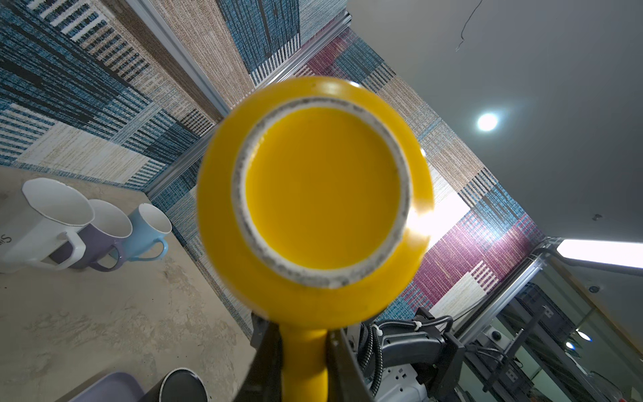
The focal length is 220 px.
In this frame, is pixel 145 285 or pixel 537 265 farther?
pixel 537 265

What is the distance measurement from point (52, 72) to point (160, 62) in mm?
183

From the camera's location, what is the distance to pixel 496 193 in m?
0.773

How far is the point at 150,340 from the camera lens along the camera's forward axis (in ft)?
1.392

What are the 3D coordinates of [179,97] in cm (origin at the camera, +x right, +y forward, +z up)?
(-35.3, 61.8, 24.8)

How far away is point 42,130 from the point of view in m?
0.444

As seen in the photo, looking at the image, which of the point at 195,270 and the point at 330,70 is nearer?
the point at 195,270

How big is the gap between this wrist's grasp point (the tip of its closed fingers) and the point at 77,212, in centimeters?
45.3

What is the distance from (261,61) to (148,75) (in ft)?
1.103

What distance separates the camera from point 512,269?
755 millimetres

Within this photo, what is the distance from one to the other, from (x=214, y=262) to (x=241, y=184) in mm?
21

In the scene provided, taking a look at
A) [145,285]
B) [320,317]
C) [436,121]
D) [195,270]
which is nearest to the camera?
[320,317]

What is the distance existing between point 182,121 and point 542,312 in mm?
1145

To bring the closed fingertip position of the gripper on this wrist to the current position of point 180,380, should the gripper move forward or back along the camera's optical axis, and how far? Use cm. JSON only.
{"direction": "forward", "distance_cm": 21.2}

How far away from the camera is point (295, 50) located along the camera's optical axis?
809mm

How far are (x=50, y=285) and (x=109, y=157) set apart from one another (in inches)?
14.18

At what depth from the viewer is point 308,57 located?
83.9 centimetres

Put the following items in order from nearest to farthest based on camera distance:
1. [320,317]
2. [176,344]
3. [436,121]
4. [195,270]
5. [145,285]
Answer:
1. [320,317]
2. [176,344]
3. [145,285]
4. [195,270]
5. [436,121]

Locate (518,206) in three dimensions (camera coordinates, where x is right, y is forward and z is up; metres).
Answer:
(0.718, 0.768, -0.041)

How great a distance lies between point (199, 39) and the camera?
1.737ft

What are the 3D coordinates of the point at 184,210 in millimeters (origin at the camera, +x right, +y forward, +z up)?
(-444, 805, -55)

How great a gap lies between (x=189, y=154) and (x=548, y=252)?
48.57 inches

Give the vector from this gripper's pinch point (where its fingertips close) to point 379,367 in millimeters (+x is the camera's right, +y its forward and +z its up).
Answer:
(105, 237, -188)

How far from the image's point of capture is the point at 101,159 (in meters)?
0.587

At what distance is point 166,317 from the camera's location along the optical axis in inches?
19.28

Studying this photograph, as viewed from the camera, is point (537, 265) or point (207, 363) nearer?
point (207, 363)

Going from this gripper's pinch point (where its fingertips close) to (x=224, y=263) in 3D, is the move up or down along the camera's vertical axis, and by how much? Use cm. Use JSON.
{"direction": "up", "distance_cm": 3.4}
